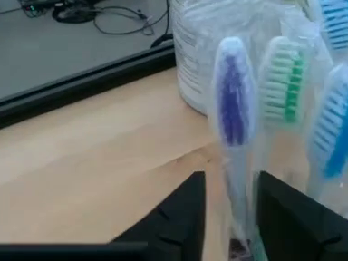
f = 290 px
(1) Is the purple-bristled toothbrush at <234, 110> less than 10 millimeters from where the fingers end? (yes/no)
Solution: no
